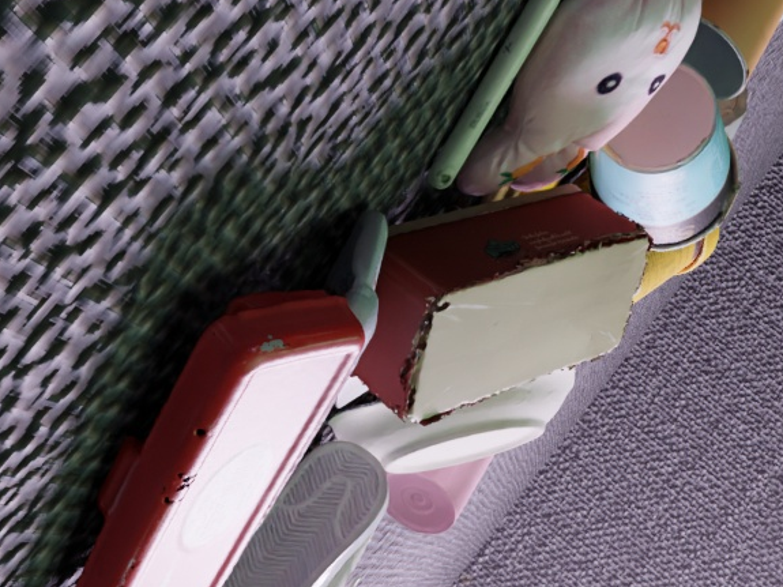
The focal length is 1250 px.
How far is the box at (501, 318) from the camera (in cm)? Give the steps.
Opposite edges: (373, 332), (646, 264)
Actual size: about 14.8 cm
Size in the image = sqrt((646 - 373)^2 + (332 - 264)^2) = 281 px
Depth = focal length * actual size / size in the image = 1250 * 14.8 / 281 = 65.8 cm
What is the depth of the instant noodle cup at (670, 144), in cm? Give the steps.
Opposite edges: (596, 196), (709, 84)
Actual size: about 10.4 cm
Size in the image = sqrt((709 - 596)^2 + (196 - 84)^2) = 159 px
Depth = focal length * actual size / size in the image = 1250 * 10.4 / 159 = 81.8 cm
